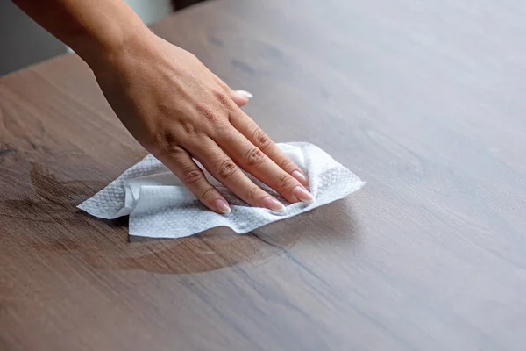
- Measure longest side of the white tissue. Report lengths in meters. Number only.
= 0.220
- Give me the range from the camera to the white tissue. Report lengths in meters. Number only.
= 0.856
